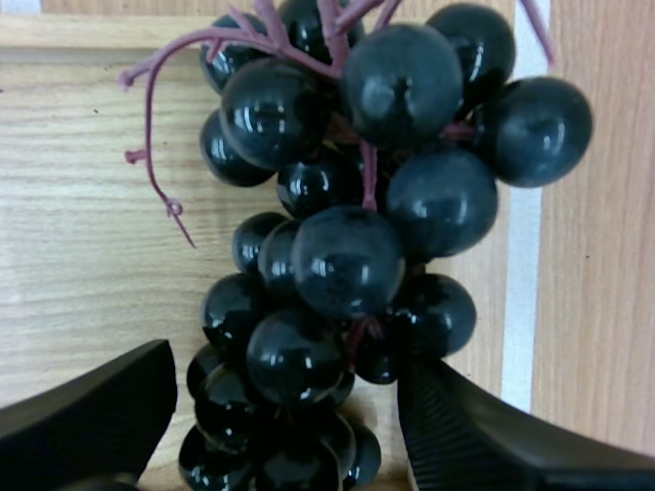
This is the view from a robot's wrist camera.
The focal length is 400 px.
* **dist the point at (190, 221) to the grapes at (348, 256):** 7.3 cm
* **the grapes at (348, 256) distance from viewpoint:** 7.2 cm
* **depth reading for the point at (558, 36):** 13.0 cm
